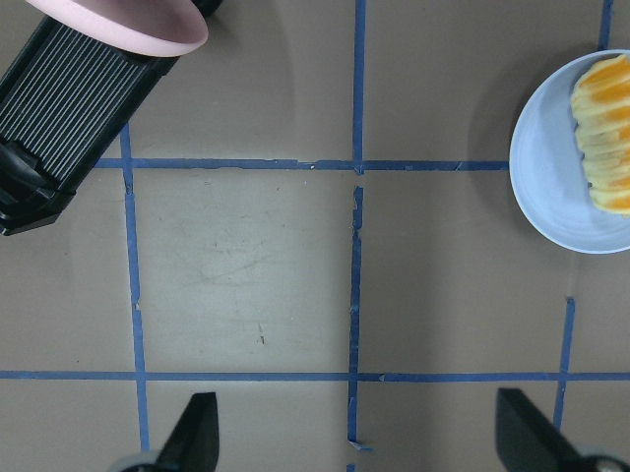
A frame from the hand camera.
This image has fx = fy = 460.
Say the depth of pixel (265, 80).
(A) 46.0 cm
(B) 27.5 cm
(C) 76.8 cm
A

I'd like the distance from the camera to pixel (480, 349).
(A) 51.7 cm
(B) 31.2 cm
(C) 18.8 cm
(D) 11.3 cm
A

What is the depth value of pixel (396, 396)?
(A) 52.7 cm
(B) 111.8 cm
A

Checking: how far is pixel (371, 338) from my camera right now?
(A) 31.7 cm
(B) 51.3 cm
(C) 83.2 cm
B

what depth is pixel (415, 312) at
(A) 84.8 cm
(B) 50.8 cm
B

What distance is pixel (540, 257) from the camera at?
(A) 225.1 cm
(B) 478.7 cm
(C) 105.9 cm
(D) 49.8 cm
D

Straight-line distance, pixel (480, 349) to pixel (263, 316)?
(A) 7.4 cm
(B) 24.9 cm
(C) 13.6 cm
B

